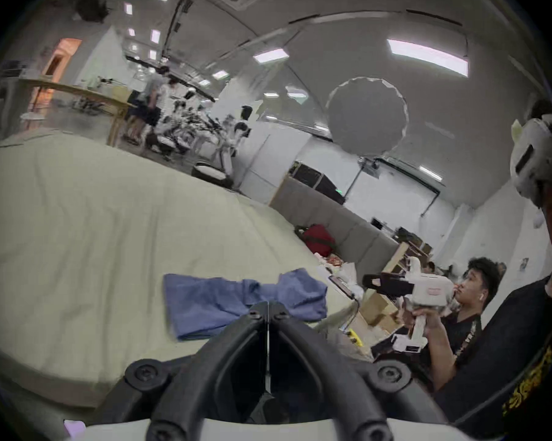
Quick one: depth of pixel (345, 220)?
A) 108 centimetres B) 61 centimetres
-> A
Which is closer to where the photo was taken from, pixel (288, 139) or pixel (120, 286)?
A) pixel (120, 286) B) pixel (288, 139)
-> A
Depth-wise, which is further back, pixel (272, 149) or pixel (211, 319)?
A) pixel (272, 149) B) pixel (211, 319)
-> A
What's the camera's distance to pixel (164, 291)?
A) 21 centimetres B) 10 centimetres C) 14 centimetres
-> A
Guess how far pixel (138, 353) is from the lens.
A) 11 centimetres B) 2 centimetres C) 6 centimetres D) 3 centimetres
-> A
